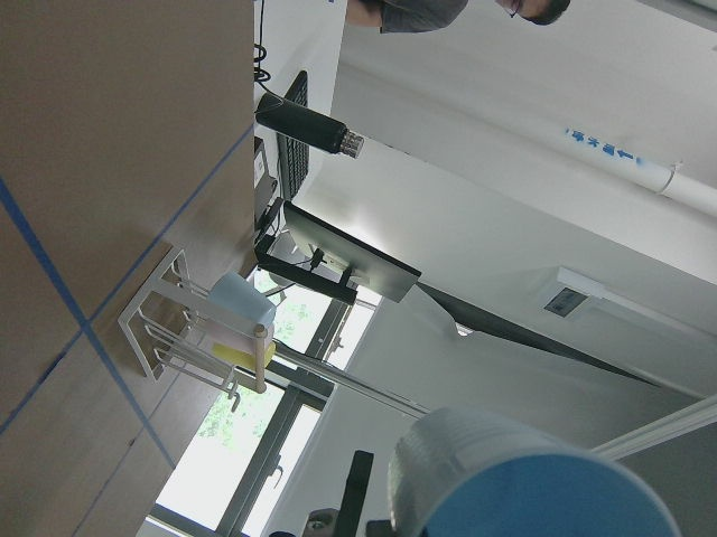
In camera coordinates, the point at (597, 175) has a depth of 2.50 m.
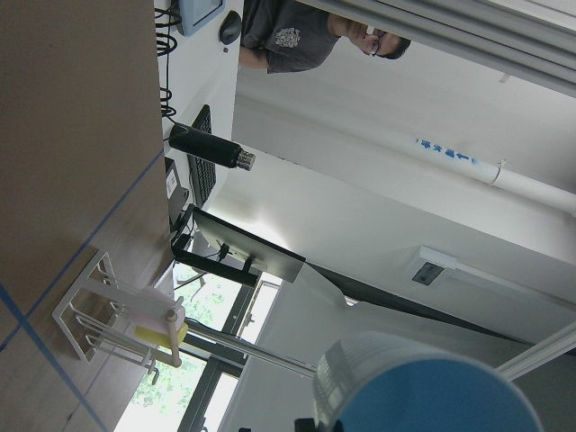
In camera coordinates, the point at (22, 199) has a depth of 0.49 m.
